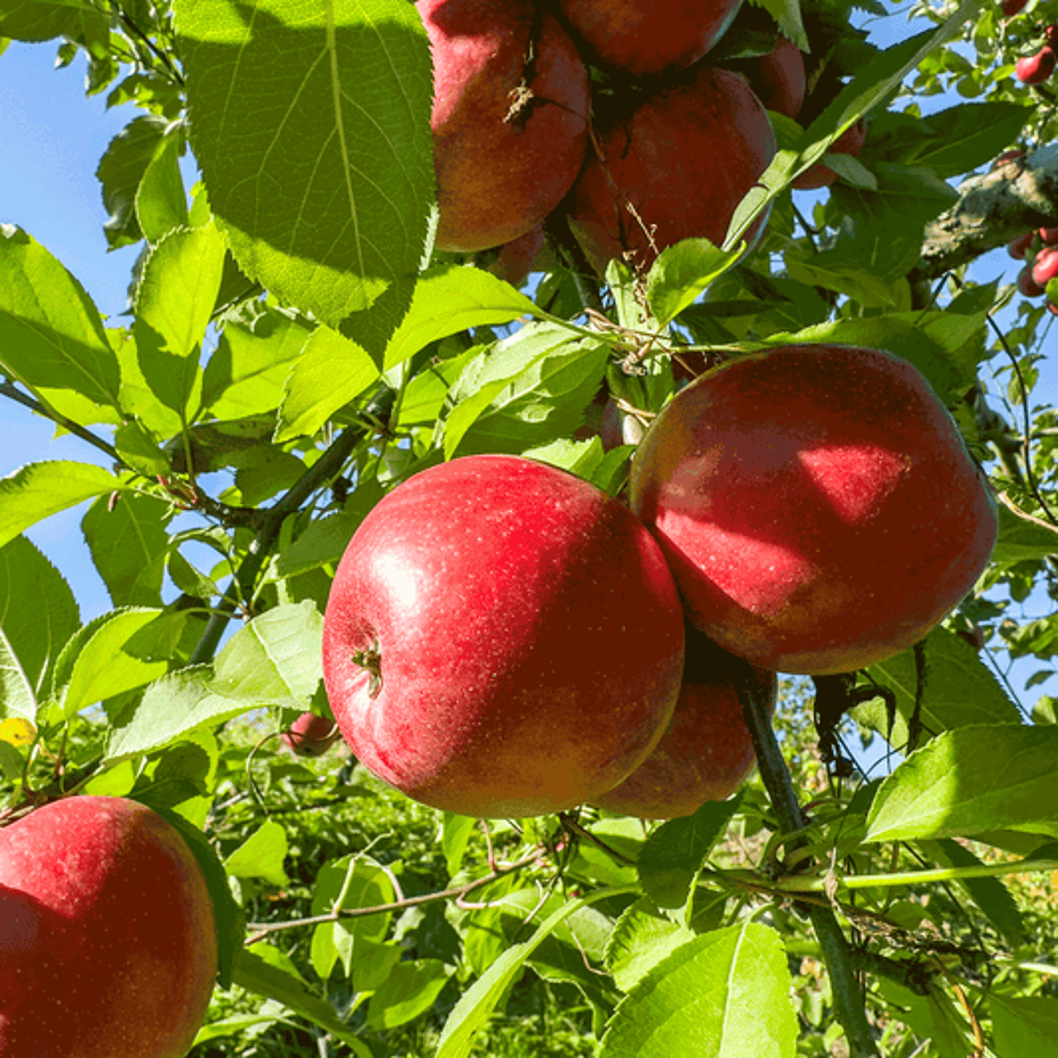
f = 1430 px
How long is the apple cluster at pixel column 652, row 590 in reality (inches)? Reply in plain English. The longest side of the apple cluster at pixel column 652, row 590 is approximately 5.5 inches.
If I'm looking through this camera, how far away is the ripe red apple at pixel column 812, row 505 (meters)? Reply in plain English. Measured from the camera, the ripe red apple at pixel column 812, row 505 is 0.288 meters away.
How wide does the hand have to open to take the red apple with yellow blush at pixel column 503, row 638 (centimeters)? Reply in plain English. To fit around the red apple with yellow blush at pixel column 503, row 638, the fingers should spread 7.3 centimeters.
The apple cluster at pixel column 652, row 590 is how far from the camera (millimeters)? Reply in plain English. From where the picture was taken, the apple cluster at pixel column 652, row 590 is about 294 millimeters away.
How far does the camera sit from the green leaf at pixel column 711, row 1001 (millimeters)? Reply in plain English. The distance from the camera to the green leaf at pixel column 711, row 1001 is 284 millimeters.
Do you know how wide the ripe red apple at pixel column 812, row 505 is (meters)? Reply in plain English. The width across the ripe red apple at pixel column 812, row 505 works out to 0.074 meters.
